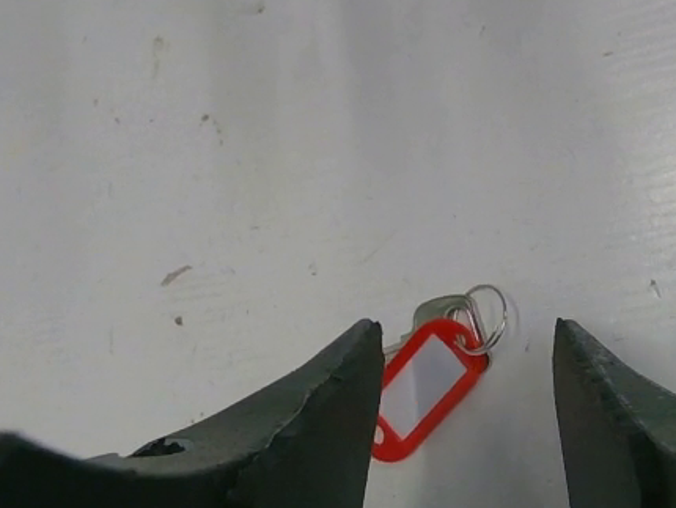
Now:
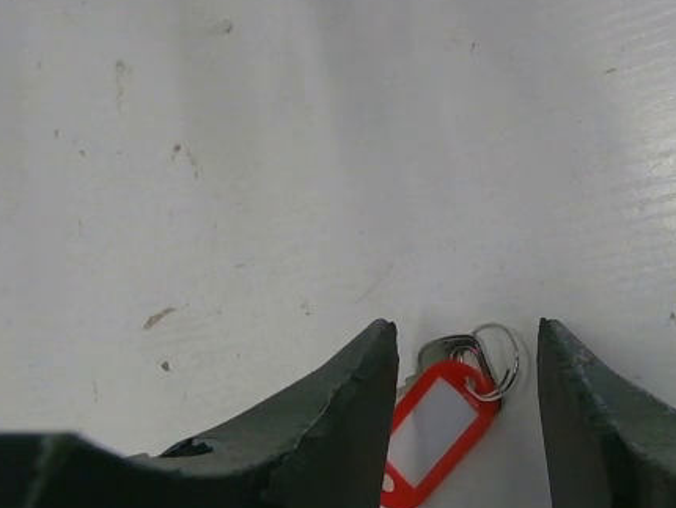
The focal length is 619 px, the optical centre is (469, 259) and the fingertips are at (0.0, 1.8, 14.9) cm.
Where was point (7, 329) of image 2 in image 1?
[34, 283]
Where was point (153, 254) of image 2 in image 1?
[175, 215]
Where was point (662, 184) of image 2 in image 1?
[651, 160]
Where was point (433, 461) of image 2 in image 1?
[424, 412]
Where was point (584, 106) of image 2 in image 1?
[581, 86]
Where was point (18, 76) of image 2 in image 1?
[64, 48]
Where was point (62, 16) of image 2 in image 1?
out of view
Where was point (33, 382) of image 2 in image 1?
[54, 334]
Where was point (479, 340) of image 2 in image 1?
[471, 300]
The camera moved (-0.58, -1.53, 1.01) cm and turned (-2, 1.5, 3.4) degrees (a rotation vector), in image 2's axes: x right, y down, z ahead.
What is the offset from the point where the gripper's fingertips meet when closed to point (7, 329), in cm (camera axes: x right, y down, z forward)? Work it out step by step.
In image 1: (34, 283)
Lens distortion: small
Corrected for the turn = (34, 283) rotated by (2, -1.5, -3.4) degrees = (12, 288)
Shift in y = 288 − 329 = -41 px
Pixels from centre = 288 − 259 = 29 px
Depth = (focal length × move down − pixels from centre × move ahead) ÷ shift = (619 × (-1.53) − 29 × 1.01) ÷ (-41) = (-947.07 − 29.29) ÷ (-41) = -976.36 ÷ (-41) = 23.8 cm
Right of the camera ≈ -18.0 cm
Down from the camera ≈ 2.7 cm
Offset = (right, down, depth) − fingertips = (-18.0, 2.7, 23.8) − (0.0, 1.8, 14.9) = (-18.0, 0.9, 8.9) cm
Between the fingers? no
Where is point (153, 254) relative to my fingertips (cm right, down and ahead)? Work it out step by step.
In image 1: (175, 215)
Lens distortion: small
Corrected for the turn = (175, 215) rotated by (2, -1.5, -3.4) degrees = (151, 211)
Shift in y = 211 − 254 = -43 px
Pixels from centre = 211 − 259 = -48 px
Depth = (focal length × move down − pixels from centre × move ahead) ÷ shift = (619 × (-1.53) − (-48) × 1.01) ÷ (-43) = (-947.07 − (-48.48)) ÷ (-43) = -898.59 ÷ (-43) = 20.9 cm
Right of the camera = (x − centre x) × depth ÷ focal length = (153 − 469) × 20.9 ÷ 619 = -10.7 cm
Down from the camera = (y − centre y) × depth ÷ focal length = (254 − 259) × 20.9 ÷ 619 = -0.2 cm
Offset = (right, down, depth) − fingertips = (-10.7, -0.2, 20.9) − (0.0, 1.8, 14.9) = (-10.7, -2.0, 6.0) cm
Between the fingers? no
